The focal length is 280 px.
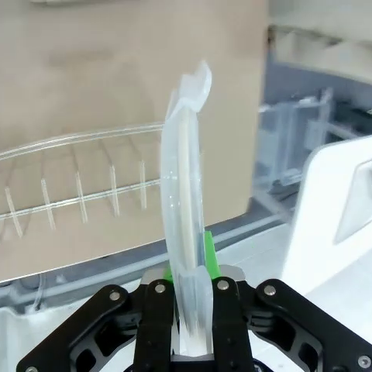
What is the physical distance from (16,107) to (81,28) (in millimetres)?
127

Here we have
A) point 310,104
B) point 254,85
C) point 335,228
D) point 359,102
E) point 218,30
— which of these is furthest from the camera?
point 359,102

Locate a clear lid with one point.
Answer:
[185,201]

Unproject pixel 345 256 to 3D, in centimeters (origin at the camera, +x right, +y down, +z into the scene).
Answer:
(59.8, 26.5, 92.3)

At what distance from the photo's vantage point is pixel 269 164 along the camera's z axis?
1.634 meters

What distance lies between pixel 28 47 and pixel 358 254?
1.233 metres

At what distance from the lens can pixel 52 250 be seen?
0.407 meters

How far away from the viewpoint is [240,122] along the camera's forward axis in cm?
45.0

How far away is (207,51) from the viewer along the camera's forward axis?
0.374 meters

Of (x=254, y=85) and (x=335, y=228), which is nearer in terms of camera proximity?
(x=254, y=85)

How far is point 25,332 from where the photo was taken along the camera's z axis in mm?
1322

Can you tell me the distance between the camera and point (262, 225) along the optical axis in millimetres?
1951

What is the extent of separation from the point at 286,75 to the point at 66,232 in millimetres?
1458

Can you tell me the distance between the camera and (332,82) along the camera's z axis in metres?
1.606

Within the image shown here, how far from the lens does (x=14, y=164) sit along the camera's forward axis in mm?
331

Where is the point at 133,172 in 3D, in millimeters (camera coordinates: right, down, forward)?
(-79, -20, 412)

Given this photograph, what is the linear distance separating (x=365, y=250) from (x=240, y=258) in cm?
89.8

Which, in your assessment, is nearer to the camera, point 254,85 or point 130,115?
point 130,115
